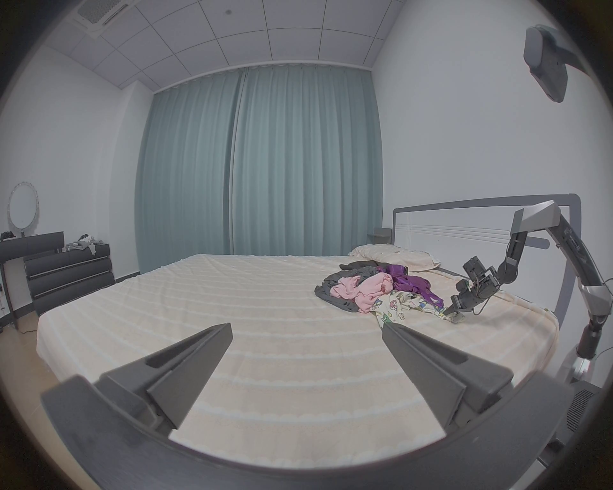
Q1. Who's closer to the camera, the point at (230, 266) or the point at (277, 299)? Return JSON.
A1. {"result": "point at (277, 299)"}

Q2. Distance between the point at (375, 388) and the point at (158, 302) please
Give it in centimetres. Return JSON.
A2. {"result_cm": 76.6}

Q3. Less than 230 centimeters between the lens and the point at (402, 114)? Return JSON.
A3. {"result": true}

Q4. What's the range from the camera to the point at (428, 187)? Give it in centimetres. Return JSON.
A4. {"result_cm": 103.1}

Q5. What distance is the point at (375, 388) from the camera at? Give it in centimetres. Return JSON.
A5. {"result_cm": 23.1}

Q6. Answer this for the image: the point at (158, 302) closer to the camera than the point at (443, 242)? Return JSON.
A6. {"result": true}

